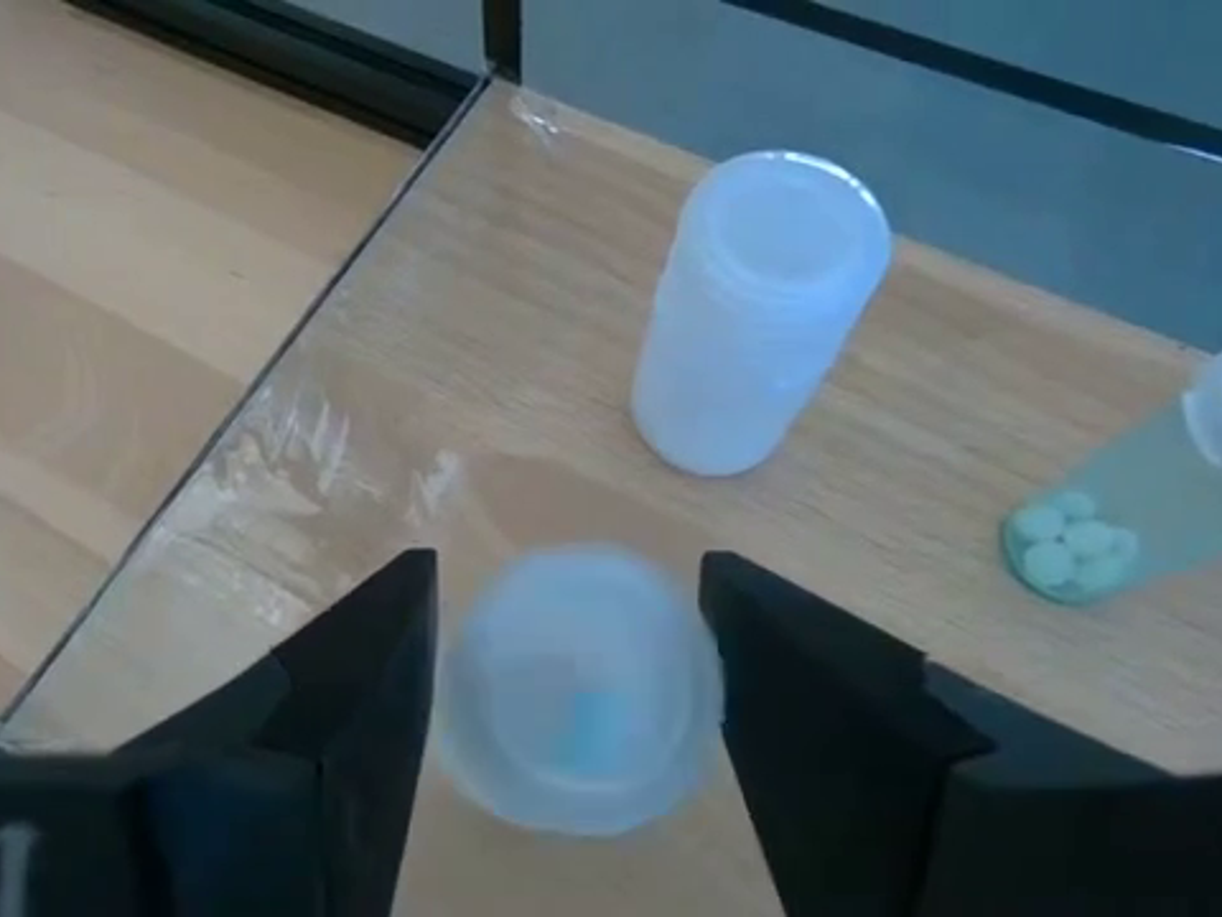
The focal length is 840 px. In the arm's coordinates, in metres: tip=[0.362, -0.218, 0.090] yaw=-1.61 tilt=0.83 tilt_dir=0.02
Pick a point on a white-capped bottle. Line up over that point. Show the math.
White-capped bottle: at (576, 689)
Going straight down, the gripper lands at: (570, 599)
Offset right in the picture ≈ 0.001 m
Offset up in the picture ≈ -0.014 m
Picture right, in the arm's axes = (cos(yaw), sin(yaw)) = (cos(-1.61), sin(-1.61)) = (-0.039, -0.999)
Picture up, in the arm's axes = (-sin(yaw), cos(yaw)) = (0.999, -0.039)
Move = offset right × picture right + offset up × picture up = 0.001 × (-0.039, -0.999) + (-0.014) × (0.999, -0.039) = (-0.014, 0.000) m
Goal = tip + move = (0.362, -0.218) + (-0.014, 0.000) = (0.348, -0.218) m
Distance to move = √((-0.014)² + 0.000²) = 0.014 m
Lined up already (within 0.02 m)? 0.014 < 0.02, so yes
